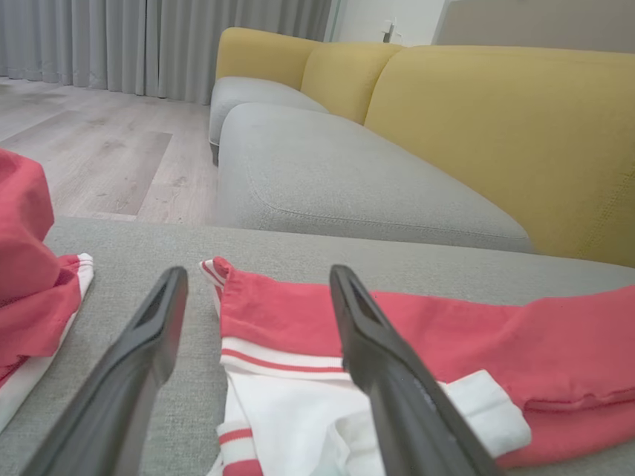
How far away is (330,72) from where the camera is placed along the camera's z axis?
2.038m

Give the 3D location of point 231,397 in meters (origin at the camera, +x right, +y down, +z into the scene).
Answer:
(-0.044, 0.083, 0.182)

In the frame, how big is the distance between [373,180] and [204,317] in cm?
53.2

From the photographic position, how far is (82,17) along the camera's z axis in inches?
106.21

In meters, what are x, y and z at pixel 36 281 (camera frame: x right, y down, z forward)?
(-0.142, 0.022, 0.162)

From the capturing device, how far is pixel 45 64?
2741 millimetres

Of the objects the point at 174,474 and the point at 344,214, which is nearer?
the point at 174,474

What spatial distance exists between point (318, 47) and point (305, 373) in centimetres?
255.0

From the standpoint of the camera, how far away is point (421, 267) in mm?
381

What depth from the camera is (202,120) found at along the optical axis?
256.7 centimetres

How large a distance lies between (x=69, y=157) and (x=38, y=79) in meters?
2.159

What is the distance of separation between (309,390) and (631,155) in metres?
0.737

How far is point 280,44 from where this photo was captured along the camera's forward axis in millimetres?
2477

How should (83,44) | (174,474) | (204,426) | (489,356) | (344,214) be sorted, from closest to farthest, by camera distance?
(174,474)
(204,426)
(489,356)
(344,214)
(83,44)

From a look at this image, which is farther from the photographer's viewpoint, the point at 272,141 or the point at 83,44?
the point at 83,44

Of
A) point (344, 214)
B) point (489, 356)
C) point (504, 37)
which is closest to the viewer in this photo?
point (489, 356)

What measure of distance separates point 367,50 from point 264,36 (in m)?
1.103

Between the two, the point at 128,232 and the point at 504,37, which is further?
the point at 504,37

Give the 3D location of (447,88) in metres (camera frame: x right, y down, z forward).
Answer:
(0.371, -0.433, 1.132)

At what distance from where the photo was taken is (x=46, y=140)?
5.019ft

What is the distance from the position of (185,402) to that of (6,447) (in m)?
0.082

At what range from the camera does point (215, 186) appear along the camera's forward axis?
1496 mm

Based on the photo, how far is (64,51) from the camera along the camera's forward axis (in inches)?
108.30
